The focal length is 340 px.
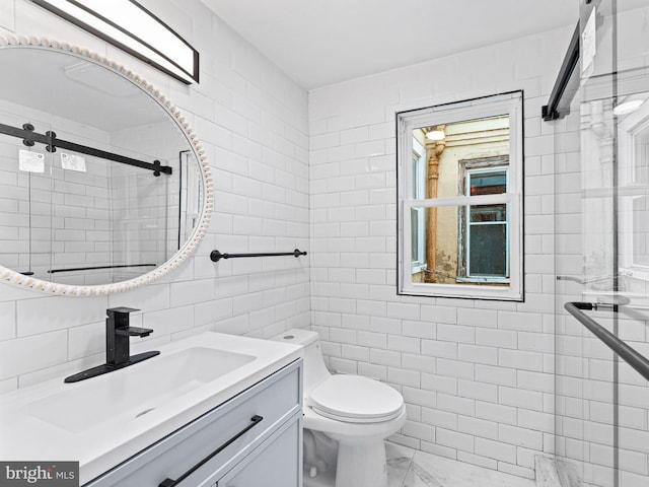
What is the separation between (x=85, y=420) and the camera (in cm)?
96

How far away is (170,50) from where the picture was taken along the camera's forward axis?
55.7 inches

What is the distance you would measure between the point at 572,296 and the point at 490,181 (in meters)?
0.92

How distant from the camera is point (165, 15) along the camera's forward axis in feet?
4.76

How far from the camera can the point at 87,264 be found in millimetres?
1146

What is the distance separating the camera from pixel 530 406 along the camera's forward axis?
6.25 ft

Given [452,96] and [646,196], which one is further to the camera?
[452,96]

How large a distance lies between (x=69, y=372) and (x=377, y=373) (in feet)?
5.77

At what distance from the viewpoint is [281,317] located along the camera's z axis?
7.18 ft

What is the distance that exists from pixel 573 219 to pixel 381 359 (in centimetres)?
140

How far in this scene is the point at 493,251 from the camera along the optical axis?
2.14 m

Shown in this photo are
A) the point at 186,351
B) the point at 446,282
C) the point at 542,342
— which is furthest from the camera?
the point at 446,282

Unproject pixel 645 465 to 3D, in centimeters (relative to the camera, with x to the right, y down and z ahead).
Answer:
(75, 52, 79)

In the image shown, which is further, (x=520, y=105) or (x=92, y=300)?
(x=520, y=105)

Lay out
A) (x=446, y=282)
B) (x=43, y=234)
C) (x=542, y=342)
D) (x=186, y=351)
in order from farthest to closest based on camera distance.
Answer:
1. (x=446, y=282)
2. (x=542, y=342)
3. (x=186, y=351)
4. (x=43, y=234)

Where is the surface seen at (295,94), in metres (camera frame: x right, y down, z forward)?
(-0.21, -1.06, 2.41)

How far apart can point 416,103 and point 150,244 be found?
5.94ft

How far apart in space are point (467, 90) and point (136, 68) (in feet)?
5.94

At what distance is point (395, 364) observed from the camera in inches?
88.7

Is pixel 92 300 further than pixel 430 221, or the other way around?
pixel 430 221

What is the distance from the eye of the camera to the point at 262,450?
44.7 inches

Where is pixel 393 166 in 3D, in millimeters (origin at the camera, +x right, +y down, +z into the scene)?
(467, -514, 2271)

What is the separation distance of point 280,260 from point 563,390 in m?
1.68
